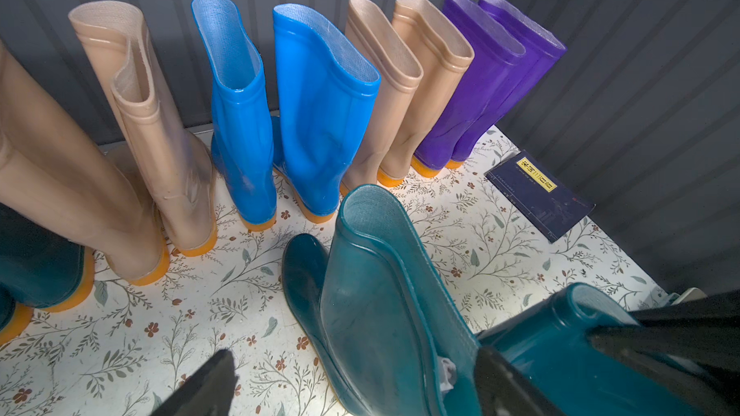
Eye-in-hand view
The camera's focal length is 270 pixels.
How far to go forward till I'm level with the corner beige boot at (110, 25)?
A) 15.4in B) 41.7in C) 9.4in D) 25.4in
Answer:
C) 9.4in
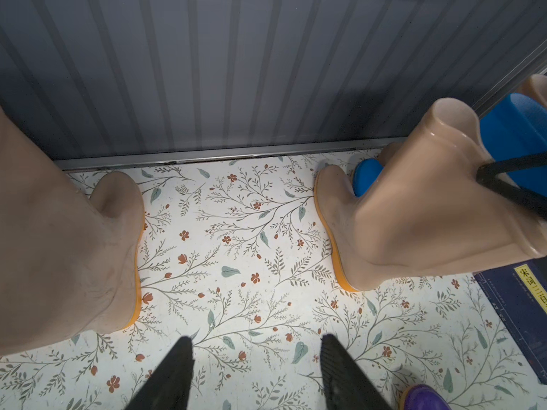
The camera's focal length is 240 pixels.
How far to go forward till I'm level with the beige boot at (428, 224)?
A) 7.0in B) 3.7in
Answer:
A) 7.0in
